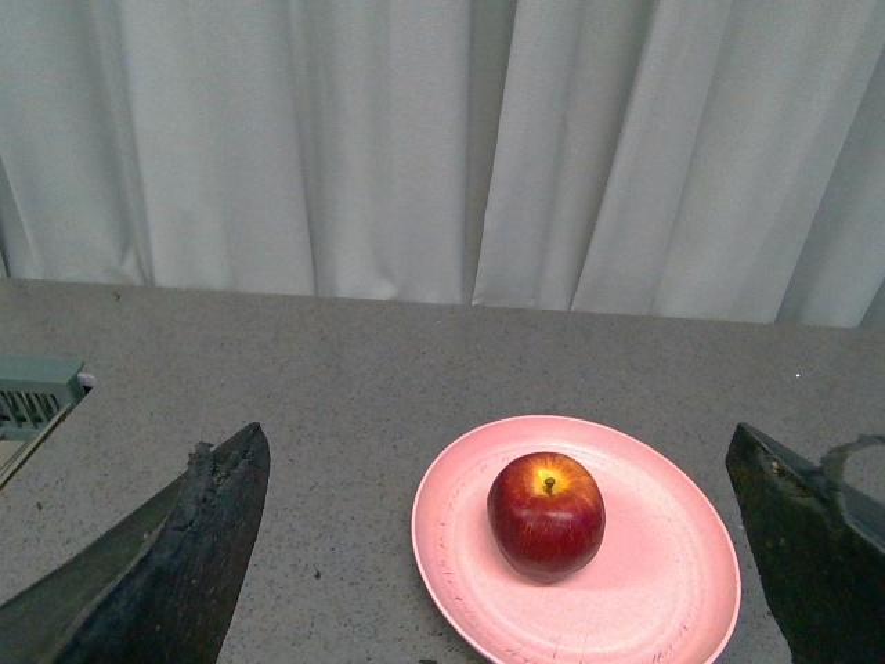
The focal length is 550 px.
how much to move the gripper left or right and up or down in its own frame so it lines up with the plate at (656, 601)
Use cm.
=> Move the gripper 13.5cm to the right and 27.1cm down.
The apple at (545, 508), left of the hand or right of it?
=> Right.
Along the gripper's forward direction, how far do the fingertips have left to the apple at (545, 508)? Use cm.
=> 16.9cm.
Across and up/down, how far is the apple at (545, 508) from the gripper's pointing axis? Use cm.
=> In the end effector's frame, pointing the fingers straight at the apple at (545, 508) calls for a shift of 5.6cm to the right and 19.8cm down.
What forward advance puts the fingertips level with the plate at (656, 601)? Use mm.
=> 154mm or so.
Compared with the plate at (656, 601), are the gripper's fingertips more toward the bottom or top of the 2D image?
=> The gripper's fingertips are closer to the top edge than the plate at (656, 601).
